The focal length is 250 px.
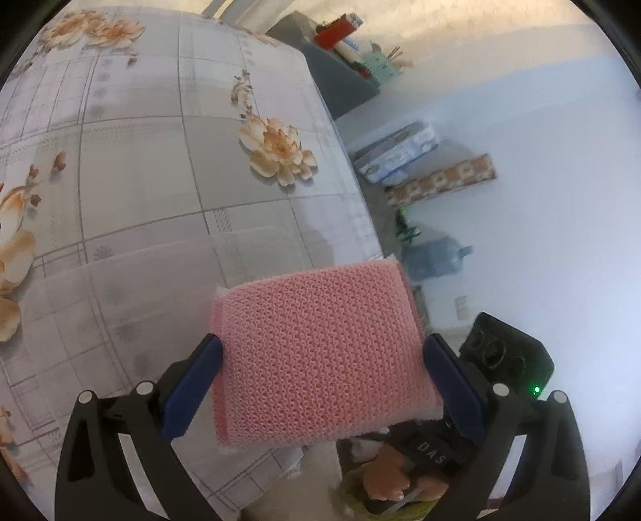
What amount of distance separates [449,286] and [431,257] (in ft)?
1.106

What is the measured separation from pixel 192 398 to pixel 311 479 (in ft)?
0.703

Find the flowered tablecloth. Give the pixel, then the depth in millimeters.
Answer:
(160, 160), 147 millimeters

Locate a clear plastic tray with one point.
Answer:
[120, 297]

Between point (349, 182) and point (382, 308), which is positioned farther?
point (349, 182)

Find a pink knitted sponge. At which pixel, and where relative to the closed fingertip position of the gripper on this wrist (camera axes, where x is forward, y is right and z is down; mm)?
(321,353), offset (-24, 0, 3)

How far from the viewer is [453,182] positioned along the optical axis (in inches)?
50.33

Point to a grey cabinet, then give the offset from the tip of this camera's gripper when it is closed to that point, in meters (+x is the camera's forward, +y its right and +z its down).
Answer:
(341,80), offset (0.676, 0.083, -0.824)

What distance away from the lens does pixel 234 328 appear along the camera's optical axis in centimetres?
11.4

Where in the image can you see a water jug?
(437, 261)

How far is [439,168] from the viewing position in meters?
1.425

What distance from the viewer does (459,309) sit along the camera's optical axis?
63.68 inches

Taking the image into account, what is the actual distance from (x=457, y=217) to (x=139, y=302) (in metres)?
1.730

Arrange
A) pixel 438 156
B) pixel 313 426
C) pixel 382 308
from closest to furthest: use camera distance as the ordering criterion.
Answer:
pixel 313 426 < pixel 382 308 < pixel 438 156

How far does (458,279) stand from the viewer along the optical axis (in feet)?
5.167

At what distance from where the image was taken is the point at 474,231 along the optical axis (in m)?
1.417

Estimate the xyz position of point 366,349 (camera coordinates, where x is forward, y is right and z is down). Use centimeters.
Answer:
(10.7, 2.0, 3.6)

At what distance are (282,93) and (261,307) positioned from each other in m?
0.304

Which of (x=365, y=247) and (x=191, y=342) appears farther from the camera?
(x=365, y=247)

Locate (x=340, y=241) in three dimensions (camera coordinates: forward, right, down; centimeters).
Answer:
(29.5, 2.3, -3.3)

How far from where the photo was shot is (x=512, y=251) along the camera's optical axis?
128.3 centimetres

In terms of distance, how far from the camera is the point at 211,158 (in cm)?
18.3
